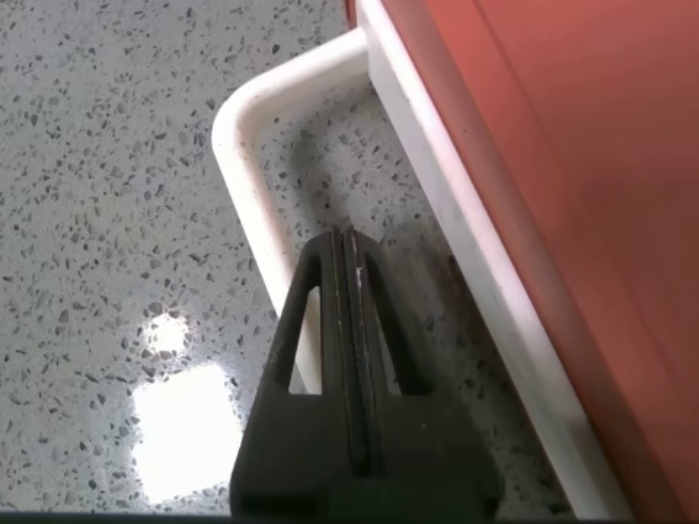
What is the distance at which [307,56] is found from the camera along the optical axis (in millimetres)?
132

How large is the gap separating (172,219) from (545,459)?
0.15 meters

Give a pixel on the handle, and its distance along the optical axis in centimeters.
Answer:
(252, 204), 13.6 centimeters

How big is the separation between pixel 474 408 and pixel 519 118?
0.10 m

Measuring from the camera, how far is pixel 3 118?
18.1 cm

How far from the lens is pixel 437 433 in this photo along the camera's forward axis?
70 mm

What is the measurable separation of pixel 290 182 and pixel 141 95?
7.1 cm

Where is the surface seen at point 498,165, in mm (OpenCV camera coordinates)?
(28, -18, 92)

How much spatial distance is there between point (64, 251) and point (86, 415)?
6.3 centimetres

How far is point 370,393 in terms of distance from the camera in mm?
76

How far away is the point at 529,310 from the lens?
107 millimetres

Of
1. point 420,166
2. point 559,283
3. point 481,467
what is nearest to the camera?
point 481,467

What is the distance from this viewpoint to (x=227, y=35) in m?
0.18

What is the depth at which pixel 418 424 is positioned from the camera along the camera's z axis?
7.1 cm

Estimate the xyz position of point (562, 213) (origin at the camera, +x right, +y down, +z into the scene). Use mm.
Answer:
(37, -8, 86)

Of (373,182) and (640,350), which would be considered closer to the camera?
(640,350)

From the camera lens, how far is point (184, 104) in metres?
0.18

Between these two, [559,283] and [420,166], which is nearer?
[559,283]

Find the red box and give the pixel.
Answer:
(597, 160)
